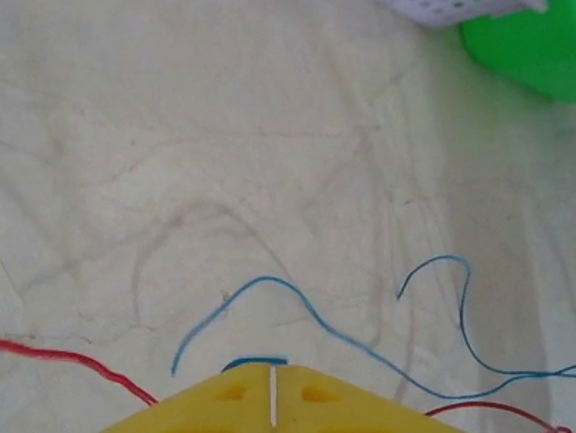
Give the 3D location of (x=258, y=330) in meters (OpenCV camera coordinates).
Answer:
(-0.015, 0.056, 0.283)

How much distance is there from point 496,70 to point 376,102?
149 millimetres

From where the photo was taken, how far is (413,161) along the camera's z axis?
1.256ft

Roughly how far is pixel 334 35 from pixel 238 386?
29.0 cm

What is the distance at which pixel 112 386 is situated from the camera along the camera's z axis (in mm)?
231

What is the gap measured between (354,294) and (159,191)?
5.46 inches

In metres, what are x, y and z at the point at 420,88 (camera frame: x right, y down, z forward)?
(0.093, -0.091, 0.395)

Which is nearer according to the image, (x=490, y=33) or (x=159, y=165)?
(x=159, y=165)

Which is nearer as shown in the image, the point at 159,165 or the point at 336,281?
the point at 159,165

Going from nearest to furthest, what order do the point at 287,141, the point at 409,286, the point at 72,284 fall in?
the point at 72,284
the point at 287,141
the point at 409,286

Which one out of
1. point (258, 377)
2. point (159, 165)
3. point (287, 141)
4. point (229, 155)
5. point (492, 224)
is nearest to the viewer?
point (258, 377)

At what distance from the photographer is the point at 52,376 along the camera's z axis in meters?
0.21

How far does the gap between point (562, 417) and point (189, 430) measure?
51.7 cm

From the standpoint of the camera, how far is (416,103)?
1.278 feet

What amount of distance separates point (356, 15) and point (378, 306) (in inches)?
7.20

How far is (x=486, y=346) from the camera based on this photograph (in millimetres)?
427

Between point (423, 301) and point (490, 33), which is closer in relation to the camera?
point (423, 301)

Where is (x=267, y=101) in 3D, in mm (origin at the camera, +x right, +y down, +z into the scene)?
(-11, -62, 298)

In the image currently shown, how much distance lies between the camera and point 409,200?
1.233 feet

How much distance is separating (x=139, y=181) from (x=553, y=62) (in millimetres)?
302

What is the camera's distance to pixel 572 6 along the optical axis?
34.3 centimetres

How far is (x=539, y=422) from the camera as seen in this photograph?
0.47 meters

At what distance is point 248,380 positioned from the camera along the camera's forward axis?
0.279ft
